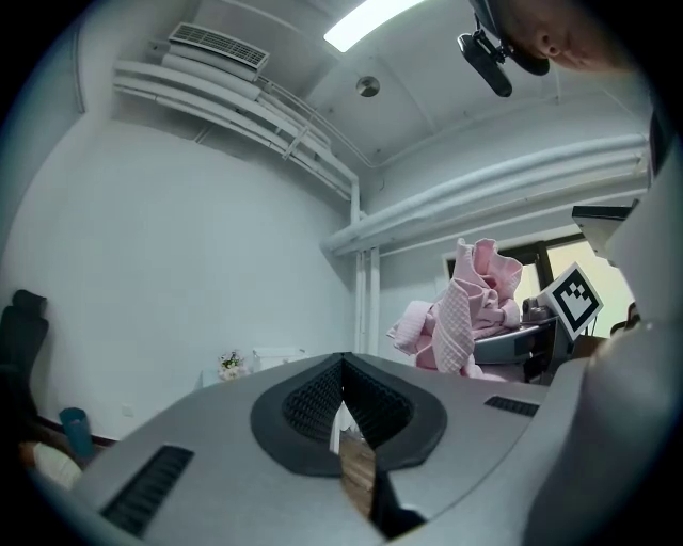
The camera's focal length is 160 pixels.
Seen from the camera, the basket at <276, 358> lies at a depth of 84 cm.
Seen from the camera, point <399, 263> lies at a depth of 144 cm.
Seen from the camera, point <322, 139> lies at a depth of 130 cm.
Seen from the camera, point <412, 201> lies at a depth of 103 cm.
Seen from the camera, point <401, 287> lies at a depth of 137 cm.
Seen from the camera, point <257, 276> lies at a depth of 108 cm.
